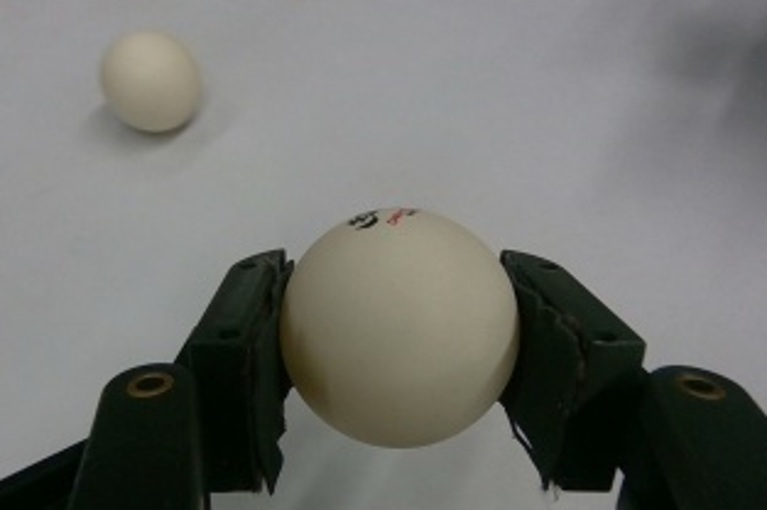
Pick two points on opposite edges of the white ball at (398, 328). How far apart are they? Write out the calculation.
True size: about 3.4 cm
Endpoints: (280, 328), (518, 328)
Size in pixels = 518 - 280 = 238 px
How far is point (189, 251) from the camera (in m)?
0.20
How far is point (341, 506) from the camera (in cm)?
15.5
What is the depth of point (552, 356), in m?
0.07
